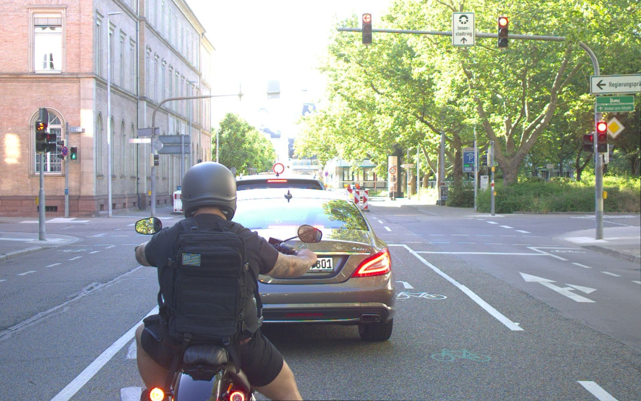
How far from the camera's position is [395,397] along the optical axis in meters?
8.13

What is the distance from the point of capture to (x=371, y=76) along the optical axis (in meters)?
76.9

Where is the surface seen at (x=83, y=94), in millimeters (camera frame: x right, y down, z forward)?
(-9906, -4258, 48308)

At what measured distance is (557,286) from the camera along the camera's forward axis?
56.3 feet

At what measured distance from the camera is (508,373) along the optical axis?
30.4ft

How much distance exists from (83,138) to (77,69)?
2.93 m

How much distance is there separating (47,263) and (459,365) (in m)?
14.2

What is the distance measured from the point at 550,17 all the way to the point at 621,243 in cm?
2212

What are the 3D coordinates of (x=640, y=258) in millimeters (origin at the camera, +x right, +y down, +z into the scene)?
(6714, 1282, 23823)

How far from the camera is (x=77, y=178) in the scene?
48237mm

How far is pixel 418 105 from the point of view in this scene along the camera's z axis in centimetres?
7259

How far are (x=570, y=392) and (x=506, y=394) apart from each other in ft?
1.63

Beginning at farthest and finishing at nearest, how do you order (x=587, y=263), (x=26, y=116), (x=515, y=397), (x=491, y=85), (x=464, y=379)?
(x=491, y=85), (x=26, y=116), (x=587, y=263), (x=464, y=379), (x=515, y=397)

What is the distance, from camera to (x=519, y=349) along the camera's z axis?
1050 cm

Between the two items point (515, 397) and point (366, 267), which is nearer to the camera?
point (515, 397)

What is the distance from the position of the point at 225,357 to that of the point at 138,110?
53.5 m

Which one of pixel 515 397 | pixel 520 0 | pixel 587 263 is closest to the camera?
pixel 515 397

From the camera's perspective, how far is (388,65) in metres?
75.3

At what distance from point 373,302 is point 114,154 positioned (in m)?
42.6

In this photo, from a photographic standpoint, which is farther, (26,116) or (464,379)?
(26,116)

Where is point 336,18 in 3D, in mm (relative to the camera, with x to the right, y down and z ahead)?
(1157, -11605, 75170)

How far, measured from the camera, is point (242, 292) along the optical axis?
490cm

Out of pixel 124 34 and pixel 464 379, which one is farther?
pixel 124 34
